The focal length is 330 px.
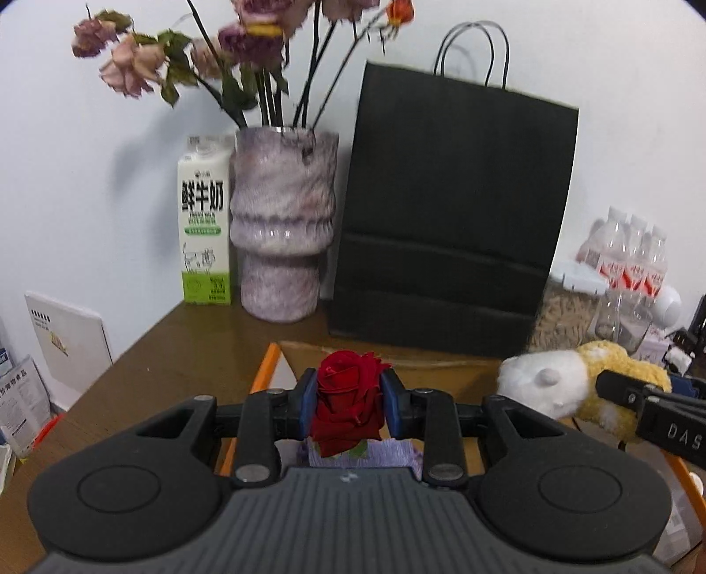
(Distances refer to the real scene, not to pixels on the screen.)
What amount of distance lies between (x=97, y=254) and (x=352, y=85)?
619 millimetres

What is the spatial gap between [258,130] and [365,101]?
0.394 feet

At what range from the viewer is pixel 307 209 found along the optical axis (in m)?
0.366

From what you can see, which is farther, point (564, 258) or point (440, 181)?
point (564, 258)

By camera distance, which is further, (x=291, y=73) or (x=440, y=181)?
(x=291, y=73)

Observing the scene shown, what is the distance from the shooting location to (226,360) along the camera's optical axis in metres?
0.343

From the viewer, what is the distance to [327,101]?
40.0cm

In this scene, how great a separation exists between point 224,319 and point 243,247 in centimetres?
10.6

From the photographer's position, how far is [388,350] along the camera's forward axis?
0.405 metres

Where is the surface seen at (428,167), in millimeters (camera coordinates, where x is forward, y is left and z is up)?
(335, -85, 141)

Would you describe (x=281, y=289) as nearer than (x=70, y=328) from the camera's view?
Yes

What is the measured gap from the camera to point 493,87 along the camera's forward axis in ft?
0.953

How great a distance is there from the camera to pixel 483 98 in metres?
0.297

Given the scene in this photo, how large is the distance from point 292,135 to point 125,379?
317mm

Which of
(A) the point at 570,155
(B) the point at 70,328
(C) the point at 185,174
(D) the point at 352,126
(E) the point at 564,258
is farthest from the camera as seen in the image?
(B) the point at 70,328

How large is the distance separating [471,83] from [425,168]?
11.8 centimetres

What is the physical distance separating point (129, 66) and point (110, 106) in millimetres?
368

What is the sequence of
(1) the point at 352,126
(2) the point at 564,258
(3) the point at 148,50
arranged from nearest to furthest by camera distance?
(3) the point at 148,50
(1) the point at 352,126
(2) the point at 564,258

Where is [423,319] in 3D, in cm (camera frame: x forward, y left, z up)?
(39.7, -9.0, -2.9)

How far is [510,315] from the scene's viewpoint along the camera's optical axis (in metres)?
0.382

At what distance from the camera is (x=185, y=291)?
43.8 cm

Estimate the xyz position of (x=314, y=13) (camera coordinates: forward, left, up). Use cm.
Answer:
(22.6, 3.4, 26.9)

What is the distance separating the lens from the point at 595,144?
374 millimetres
